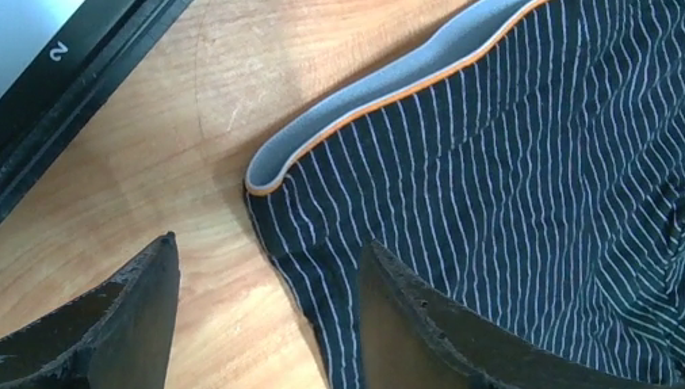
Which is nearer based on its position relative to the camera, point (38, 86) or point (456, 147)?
point (38, 86)

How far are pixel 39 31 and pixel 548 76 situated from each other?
0.531 ft

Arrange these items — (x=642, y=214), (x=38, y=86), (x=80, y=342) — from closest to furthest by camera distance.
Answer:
(x=80, y=342), (x=38, y=86), (x=642, y=214)

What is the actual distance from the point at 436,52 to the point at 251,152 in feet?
0.209

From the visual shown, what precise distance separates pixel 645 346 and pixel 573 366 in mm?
266

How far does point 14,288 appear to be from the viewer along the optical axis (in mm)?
139

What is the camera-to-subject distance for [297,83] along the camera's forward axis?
0.529 feet

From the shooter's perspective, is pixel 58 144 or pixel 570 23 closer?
pixel 58 144

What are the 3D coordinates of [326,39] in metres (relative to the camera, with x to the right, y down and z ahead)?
(-0.005, -0.043, 0.161)

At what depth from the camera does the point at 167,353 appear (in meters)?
0.122

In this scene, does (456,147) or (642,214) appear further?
(642,214)

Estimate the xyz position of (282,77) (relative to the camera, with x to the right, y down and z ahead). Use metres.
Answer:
(-0.017, -0.032, 0.158)

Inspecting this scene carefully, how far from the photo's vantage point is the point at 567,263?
25.8 centimetres

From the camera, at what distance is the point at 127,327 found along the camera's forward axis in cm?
8.7

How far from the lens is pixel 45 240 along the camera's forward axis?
139 mm

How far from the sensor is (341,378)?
0.704 feet

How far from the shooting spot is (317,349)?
20.6 cm

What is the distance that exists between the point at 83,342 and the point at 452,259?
0.518 feet

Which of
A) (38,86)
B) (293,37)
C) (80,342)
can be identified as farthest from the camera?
(293,37)

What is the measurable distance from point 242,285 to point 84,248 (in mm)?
50

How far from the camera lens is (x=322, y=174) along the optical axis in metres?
0.172

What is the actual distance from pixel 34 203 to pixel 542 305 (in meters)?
0.206

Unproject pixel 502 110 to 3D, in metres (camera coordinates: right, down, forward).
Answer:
(0.053, -0.028, 0.201)
